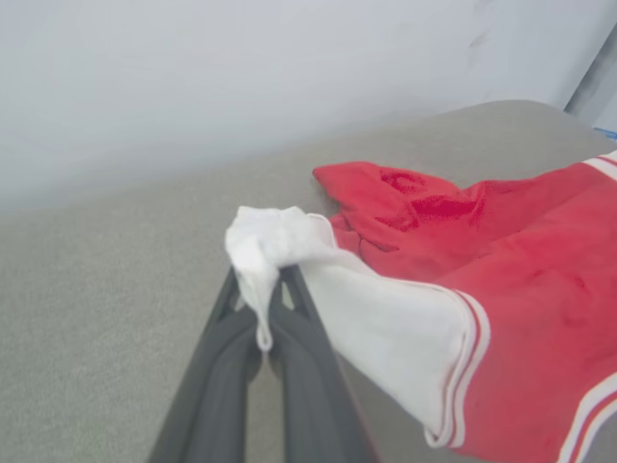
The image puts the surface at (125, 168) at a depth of 0.628 m.
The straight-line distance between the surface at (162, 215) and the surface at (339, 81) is 0.437 m.
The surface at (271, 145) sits 0.743 m from the camera.
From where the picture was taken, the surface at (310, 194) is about 0.477 m away.
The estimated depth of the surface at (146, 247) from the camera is 0.398 m.
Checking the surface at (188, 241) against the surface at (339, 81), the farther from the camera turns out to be the surface at (339, 81).
